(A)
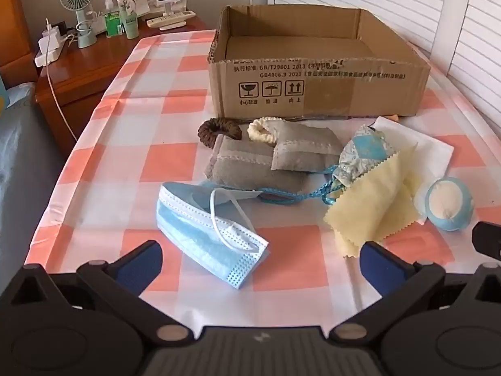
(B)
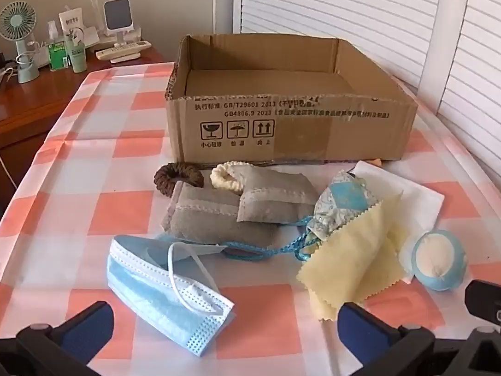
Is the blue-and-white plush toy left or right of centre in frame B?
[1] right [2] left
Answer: 1
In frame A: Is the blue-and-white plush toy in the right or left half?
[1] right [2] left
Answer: 1
